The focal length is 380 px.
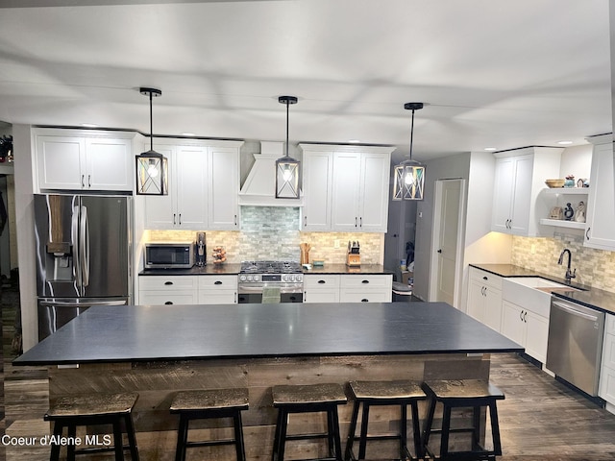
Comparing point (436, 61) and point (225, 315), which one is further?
point (225, 315)

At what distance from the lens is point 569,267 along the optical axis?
14.3 feet

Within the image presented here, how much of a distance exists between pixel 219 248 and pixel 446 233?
3448 mm

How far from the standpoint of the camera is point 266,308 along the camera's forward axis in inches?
117

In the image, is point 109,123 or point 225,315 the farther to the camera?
point 109,123

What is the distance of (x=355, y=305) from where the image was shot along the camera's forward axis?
10.4 feet

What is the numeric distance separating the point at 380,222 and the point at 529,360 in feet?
7.63

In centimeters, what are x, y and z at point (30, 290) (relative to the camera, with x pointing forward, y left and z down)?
(402, 291, 63)

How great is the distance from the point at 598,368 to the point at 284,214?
3.63 metres

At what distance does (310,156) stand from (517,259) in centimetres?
319

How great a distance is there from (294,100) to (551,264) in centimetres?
393

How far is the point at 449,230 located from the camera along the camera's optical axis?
5855 mm

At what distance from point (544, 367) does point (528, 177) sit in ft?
7.18

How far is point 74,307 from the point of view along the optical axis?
156 inches

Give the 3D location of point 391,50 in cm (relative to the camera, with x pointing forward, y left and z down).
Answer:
(177, -39, -83)

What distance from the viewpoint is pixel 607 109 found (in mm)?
2689

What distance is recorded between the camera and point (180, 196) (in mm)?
4625

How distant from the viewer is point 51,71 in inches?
85.9

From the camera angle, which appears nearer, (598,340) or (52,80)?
(52,80)

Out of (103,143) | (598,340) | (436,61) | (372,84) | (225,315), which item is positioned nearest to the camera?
(436,61)

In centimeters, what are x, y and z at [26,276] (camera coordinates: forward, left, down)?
(400, 294, 48)

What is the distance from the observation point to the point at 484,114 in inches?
118

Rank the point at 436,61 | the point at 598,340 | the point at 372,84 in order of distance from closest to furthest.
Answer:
the point at 436,61 < the point at 372,84 < the point at 598,340
